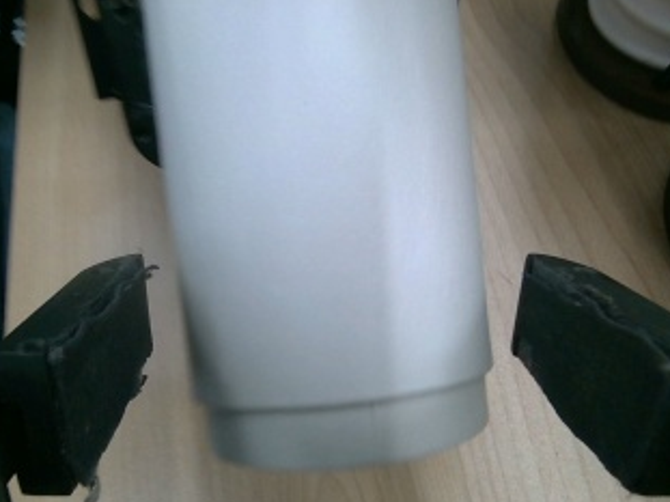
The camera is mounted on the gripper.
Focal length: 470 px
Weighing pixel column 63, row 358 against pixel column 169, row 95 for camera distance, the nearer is pixel column 63, row 358.
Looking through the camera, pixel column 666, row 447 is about 0.067 m away.
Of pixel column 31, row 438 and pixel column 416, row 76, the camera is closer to pixel column 31, row 438.
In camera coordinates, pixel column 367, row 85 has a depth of 0.082 m.
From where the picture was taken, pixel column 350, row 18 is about 0.081 m away.
